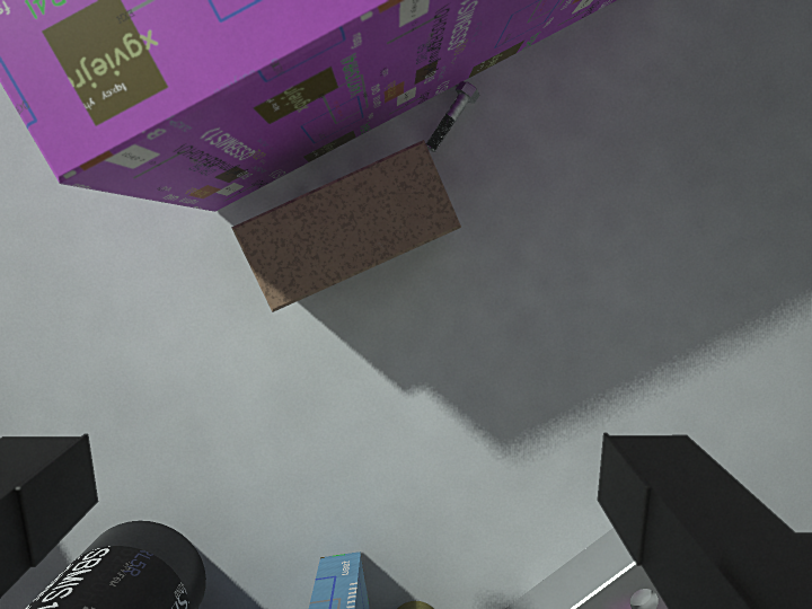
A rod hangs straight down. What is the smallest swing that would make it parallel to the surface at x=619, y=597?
about 90 degrees
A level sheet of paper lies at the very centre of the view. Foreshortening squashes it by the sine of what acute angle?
about 83 degrees
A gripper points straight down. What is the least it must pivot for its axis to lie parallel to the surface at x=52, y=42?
about 90 degrees
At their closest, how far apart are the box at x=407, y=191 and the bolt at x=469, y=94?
about 4 mm
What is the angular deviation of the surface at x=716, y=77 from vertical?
about 90 degrees
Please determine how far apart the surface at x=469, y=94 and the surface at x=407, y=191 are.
about 45 mm
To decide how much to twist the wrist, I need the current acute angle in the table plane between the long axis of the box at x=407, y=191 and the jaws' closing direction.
about 24 degrees
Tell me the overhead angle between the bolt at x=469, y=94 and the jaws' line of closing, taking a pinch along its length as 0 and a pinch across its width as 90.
about 56 degrees
